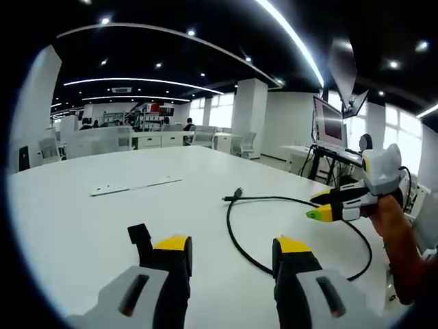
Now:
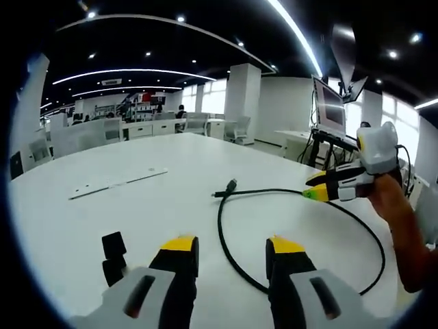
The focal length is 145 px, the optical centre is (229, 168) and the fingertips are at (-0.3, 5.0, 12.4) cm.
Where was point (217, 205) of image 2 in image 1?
[226, 207]
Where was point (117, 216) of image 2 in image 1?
[140, 212]
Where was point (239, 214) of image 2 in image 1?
[245, 215]
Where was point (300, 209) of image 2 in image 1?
[298, 213]
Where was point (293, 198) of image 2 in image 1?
[294, 205]
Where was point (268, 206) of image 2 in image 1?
[270, 210]
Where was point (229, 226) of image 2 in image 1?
[238, 225]
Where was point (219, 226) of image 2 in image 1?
[228, 225]
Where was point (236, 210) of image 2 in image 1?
[243, 212]
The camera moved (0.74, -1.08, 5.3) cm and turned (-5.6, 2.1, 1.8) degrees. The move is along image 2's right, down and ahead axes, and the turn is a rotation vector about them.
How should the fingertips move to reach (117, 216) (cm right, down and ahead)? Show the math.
In image 1: (140, 212)
Lens distortion: too large to triangulate
Depth ≈ 17.6 cm
Right of the camera ≈ -18.5 cm
Down from the camera ≈ 7.9 cm
Offset = (right, down, depth) - fingertips = (-18.5, 7.9, 17.6) - (-0.3, 5.0, 12.4) = (-18.2, 2.9, 5.2) cm
Between the fingers? no
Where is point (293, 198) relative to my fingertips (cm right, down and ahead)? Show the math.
In image 1: (294, 205)
Lens distortion: too large to triangulate
Depth ≈ 28.7 cm
Right of the camera ≈ 14.0 cm
Down from the camera ≈ 6.4 cm
Offset = (right, down, depth) - fingertips = (14.0, 6.4, 28.7) - (-0.3, 5.0, 12.4) = (14.3, 1.4, 16.3) cm
Between the fingers? no
